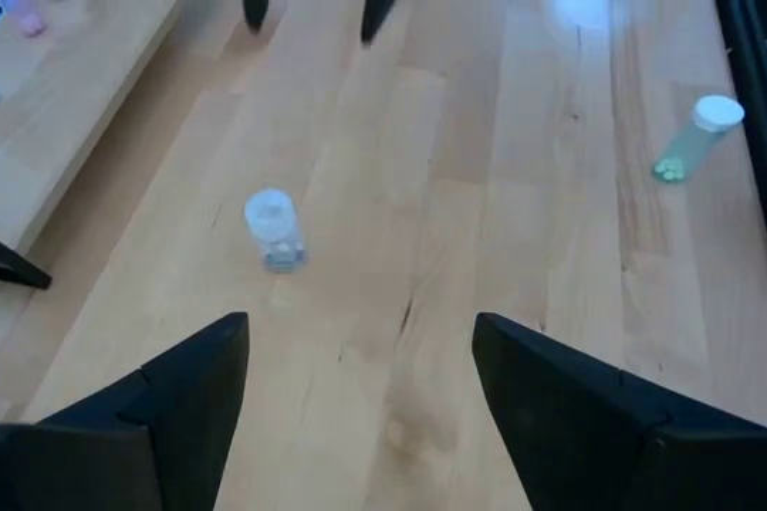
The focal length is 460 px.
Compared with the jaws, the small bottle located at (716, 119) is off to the right.
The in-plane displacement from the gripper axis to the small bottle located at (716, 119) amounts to 24.7cm right and 4.0cm up.
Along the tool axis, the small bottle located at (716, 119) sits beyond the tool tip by 21.3cm.
